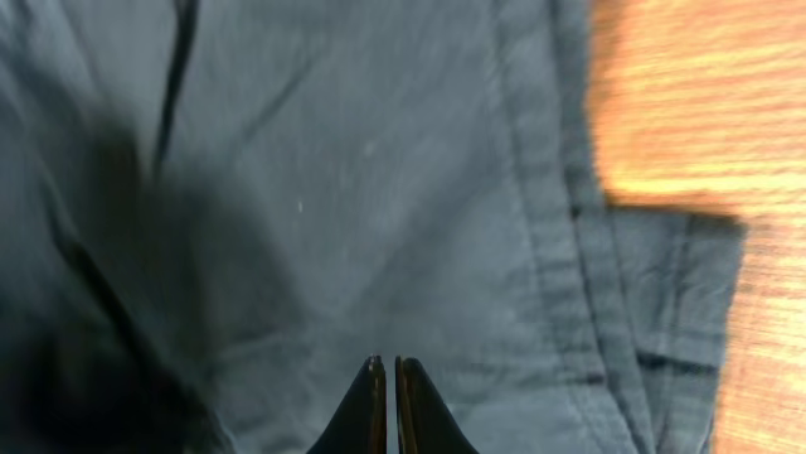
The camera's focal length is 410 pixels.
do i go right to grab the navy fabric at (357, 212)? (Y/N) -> N
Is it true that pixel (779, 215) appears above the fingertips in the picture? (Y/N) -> Y
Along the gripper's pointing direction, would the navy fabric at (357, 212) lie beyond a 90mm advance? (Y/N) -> N
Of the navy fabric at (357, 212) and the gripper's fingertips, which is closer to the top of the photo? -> the navy fabric at (357, 212)
